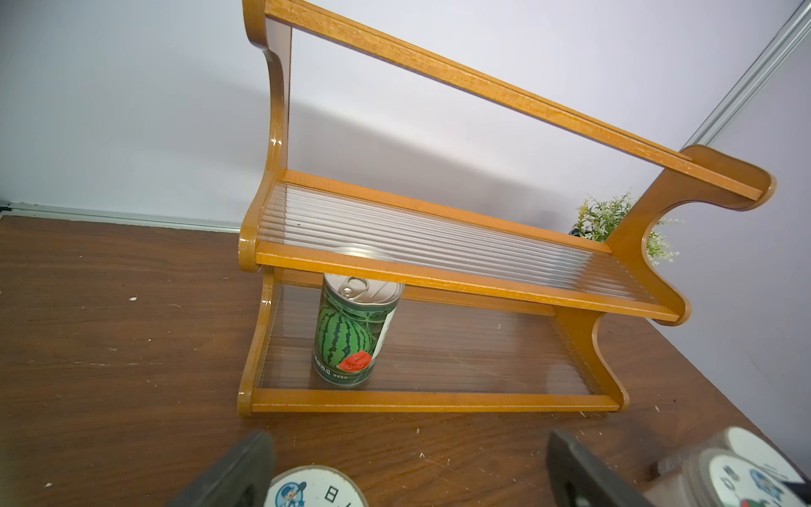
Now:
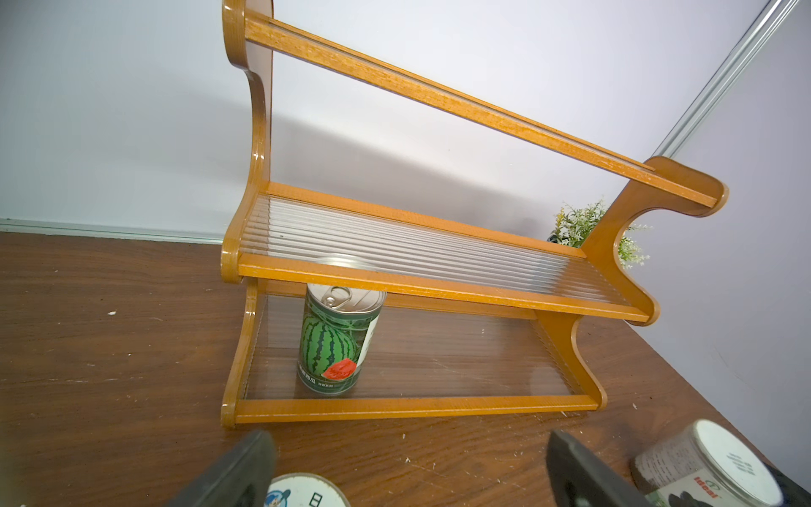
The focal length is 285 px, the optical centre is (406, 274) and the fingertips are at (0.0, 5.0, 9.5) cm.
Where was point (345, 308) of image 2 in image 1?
[362, 300]
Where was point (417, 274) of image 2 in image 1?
[435, 266]
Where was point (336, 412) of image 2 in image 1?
[350, 404]
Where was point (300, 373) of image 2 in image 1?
[315, 363]
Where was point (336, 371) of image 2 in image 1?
[351, 362]
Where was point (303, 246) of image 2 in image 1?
[320, 235]
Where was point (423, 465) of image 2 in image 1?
[438, 460]
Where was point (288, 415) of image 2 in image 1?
[303, 405]
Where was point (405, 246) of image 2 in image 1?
[423, 237]
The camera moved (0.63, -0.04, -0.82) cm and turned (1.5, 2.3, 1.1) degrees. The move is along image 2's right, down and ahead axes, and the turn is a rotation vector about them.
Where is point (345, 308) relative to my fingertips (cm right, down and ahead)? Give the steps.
In image 1: (362, 300)
Lens distortion: small
With the camera's turn undone = (362, 300) rotated by (-1.5, -2.3, -1.1) degrees = (351, 309)
Disparity in x = 351 − 345 = 6 px, too small to triangulate
Depth by eye ≈ 24.7 cm
Right of the camera = (x − centre x) × depth / focal length = (345 − 406) × 24.7 / 285 = -5.3 cm
Down from the camera = (y − centre y) × depth / focal length = (308 − 274) × 24.7 / 285 = 2.9 cm
Offset = (right, down, depth) − fingertips = (-5.3, 2.9, 24.7) − (0.0, 5.0, 9.5) = (-5.3, -2.1, 15.2) cm
If I closed now, would that point be between the fingertips? no
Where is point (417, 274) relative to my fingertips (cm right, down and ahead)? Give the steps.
In image 1: (435, 266)
Lens distortion: small
With the camera's turn undone = (435, 266) rotated by (-1.5, -2.3, -1.1) degrees = (423, 273)
Disparity in x = 423 − 417 = 6 px, too small to triangulate
Depth by eye ≈ 27.6 cm
Right of the camera = (x − centre x) × depth / focal length = (417 − 406) × 27.6 / 285 = 1.1 cm
Down from the camera = (y − centre y) × depth / focal length = (274 − 274) × 27.6 / 285 = 0.0 cm
Offset = (right, down, depth) − fingertips = (1.1, 0.0, 27.6) − (0.0, 5.0, 9.5) = (1.1, -5.0, 18.1) cm
If I closed now, would that point be between the fingertips? no
